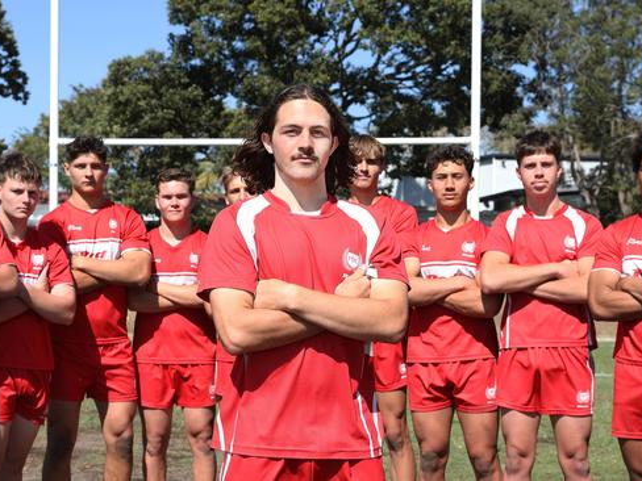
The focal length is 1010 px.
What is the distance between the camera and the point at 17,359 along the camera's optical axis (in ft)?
17.2

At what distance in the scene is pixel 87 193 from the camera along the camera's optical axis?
595 cm

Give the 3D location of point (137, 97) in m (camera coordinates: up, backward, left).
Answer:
(4.37, -30.82, 5.62)

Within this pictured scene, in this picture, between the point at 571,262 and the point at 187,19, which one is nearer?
the point at 571,262

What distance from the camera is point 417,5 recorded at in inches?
1228

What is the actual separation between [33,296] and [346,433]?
2.47 meters

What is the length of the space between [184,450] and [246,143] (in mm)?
4618

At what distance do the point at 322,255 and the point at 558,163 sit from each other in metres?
2.63

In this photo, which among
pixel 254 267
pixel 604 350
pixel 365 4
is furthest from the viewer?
pixel 365 4

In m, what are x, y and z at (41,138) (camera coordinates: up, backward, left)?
(6.08, -59.92, 16.66)

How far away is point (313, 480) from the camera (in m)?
3.32

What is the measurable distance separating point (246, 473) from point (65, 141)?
685cm

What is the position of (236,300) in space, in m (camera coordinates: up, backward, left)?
(-0.20, -3.31, 0.28)

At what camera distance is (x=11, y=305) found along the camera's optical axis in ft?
17.0

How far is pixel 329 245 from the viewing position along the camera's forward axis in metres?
3.41

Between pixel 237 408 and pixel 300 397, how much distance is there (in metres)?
0.23

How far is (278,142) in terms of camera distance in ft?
11.3

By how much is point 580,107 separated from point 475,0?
2655 centimetres

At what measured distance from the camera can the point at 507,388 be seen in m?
5.44

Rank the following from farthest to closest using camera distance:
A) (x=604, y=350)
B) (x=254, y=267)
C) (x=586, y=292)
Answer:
1. (x=604, y=350)
2. (x=586, y=292)
3. (x=254, y=267)

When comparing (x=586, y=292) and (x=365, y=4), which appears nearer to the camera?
(x=586, y=292)

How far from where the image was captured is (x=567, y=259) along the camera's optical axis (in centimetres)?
548

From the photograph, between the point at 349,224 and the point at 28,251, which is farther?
the point at 28,251
